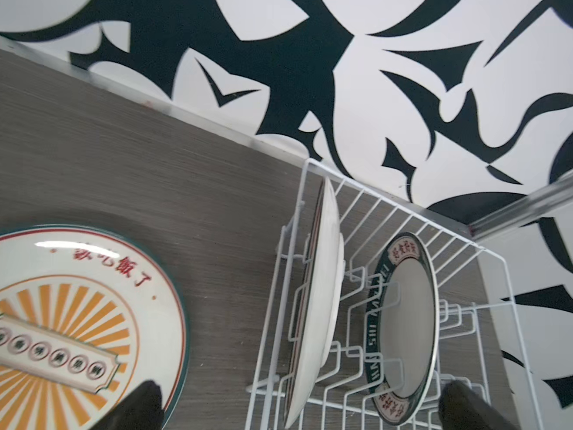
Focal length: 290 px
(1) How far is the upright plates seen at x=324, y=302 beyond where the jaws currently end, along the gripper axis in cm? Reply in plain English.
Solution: To be level with the upright plates seen at x=324, y=302, the gripper must still advance 7.9 centimetres.
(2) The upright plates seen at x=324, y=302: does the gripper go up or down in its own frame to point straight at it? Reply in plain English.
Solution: To aim directly at the upright plates seen at x=324, y=302, the end effector must shift, in its own frame, down.
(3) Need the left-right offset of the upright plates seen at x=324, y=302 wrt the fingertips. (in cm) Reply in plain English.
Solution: Seen from the wrist camera, the upright plates seen at x=324, y=302 are offset from the fingertips by 0.5 centimetres right.
